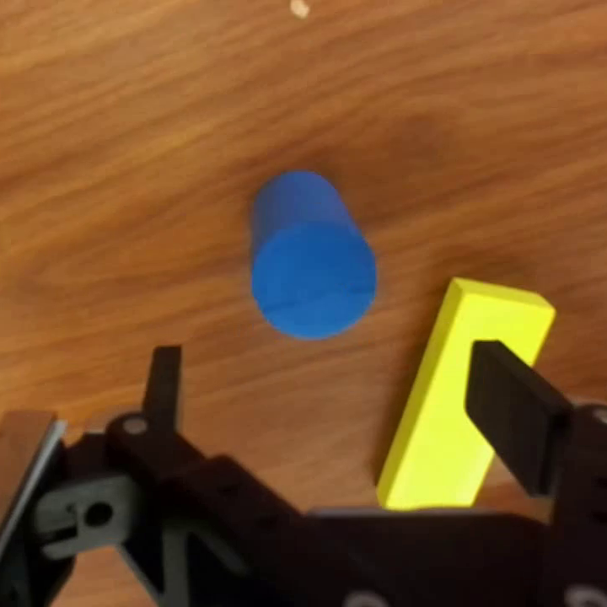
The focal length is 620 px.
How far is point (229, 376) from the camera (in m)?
0.242
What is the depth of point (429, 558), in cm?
8.6
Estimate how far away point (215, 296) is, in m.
0.229
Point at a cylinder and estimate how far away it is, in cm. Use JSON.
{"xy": [312, 270], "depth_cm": 17.3}
